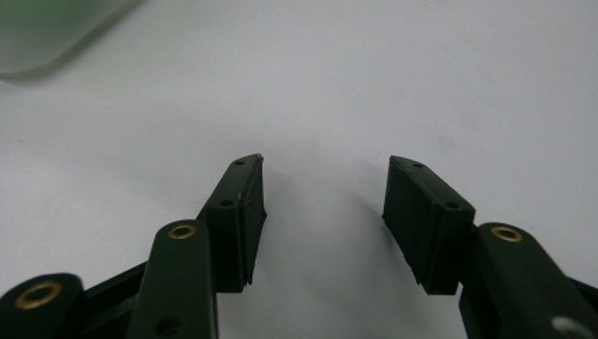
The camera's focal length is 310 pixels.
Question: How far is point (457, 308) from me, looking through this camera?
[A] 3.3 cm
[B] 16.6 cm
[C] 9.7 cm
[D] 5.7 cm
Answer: [C] 9.7 cm

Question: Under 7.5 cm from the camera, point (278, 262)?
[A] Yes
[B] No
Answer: [B] No

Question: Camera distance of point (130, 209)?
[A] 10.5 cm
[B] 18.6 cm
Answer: [A] 10.5 cm

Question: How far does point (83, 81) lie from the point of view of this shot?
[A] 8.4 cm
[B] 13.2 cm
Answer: [B] 13.2 cm

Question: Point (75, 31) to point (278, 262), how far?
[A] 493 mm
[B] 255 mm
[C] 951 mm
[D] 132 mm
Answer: [D] 132 mm

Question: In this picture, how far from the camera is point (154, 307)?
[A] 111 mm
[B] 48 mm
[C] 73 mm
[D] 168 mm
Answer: [B] 48 mm

